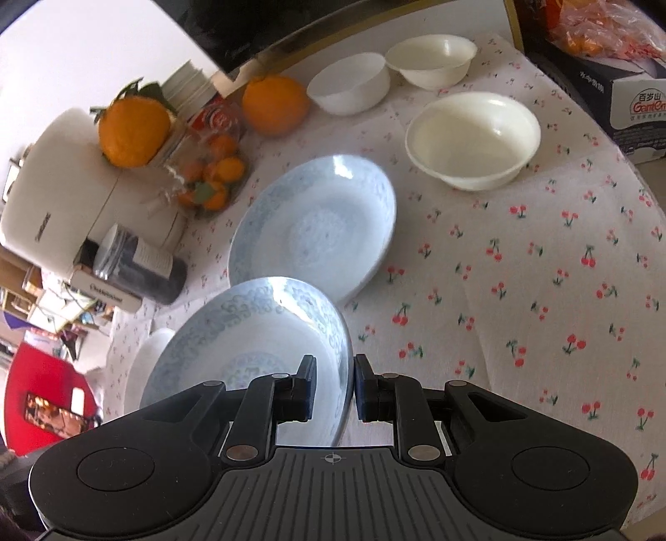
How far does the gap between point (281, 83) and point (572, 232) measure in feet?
1.275

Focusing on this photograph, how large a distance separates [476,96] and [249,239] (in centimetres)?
26.8

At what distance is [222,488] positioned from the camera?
0.045m

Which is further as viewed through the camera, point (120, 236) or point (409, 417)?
point (120, 236)

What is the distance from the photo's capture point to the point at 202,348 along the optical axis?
0.643 feet

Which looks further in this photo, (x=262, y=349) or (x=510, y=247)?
(x=510, y=247)

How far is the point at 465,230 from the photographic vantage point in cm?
22.9

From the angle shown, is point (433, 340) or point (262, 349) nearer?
point (262, 349)

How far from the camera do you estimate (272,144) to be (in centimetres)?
41.6

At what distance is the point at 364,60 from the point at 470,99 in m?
0.193

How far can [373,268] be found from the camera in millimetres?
221

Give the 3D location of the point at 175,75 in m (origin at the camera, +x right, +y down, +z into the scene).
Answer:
(-0.232, -0.310, 0.332)

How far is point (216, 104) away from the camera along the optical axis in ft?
1.294

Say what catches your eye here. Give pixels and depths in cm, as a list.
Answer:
- cherry-print tablecloth (520, 291): 19.1 cm

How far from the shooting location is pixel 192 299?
0.368 m

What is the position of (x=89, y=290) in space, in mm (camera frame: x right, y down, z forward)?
(-331, 3, 325)

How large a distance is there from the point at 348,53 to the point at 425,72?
18.0cm

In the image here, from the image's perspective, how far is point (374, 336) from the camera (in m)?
0.234
